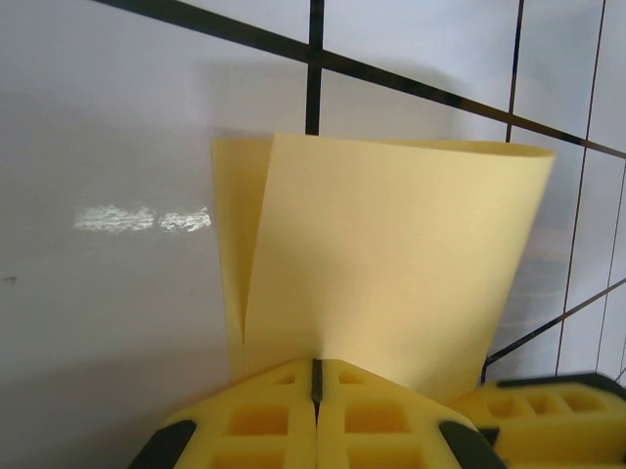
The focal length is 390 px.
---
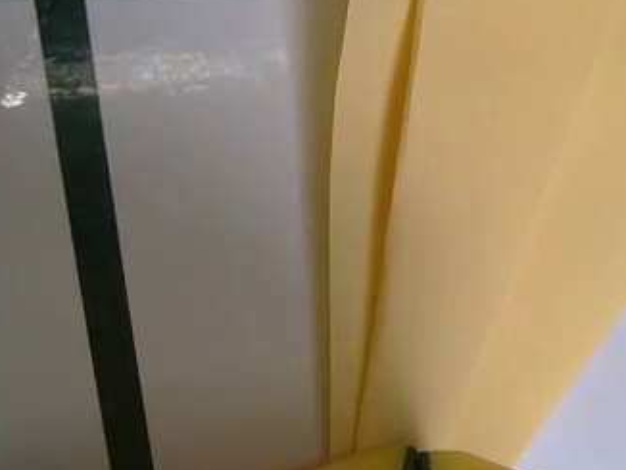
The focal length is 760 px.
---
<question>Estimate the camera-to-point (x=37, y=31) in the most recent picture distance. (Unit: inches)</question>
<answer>2.5</answer>
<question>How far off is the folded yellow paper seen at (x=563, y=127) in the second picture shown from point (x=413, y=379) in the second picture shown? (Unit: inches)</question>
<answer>1.5</answer>
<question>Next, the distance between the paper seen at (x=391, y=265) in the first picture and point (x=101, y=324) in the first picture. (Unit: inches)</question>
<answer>2.6</answer>
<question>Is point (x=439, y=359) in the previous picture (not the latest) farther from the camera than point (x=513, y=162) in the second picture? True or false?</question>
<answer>true</answer>
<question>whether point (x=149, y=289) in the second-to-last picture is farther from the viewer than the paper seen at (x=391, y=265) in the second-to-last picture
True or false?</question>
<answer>false</answer>
